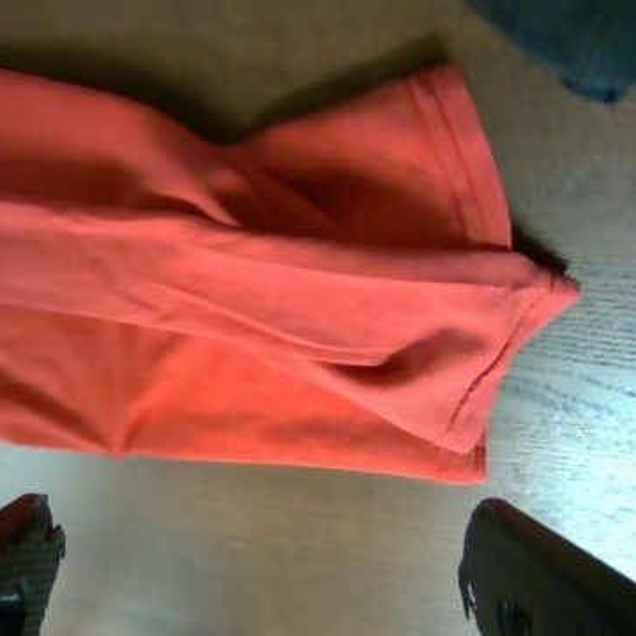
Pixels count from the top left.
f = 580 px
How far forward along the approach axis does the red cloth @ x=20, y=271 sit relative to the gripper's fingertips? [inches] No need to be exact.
6 inches

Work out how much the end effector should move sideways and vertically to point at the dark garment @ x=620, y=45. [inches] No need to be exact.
3 inches to the right / 3 inches up

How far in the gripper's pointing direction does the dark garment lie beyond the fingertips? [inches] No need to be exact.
3 inches

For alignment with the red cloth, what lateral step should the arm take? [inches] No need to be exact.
4 inches to the left

